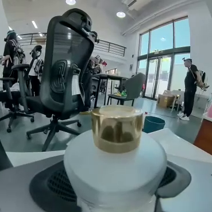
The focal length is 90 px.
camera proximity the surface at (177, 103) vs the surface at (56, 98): surface at (56, 98)
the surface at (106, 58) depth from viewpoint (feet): 16.6
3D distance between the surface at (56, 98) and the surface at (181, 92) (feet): 10.8
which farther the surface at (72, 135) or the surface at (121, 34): surface at (121, 34)
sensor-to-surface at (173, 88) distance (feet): 10.2
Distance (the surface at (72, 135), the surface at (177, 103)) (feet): 11.1
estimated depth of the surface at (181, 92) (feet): 7.3
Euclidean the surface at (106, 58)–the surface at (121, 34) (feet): 6.8
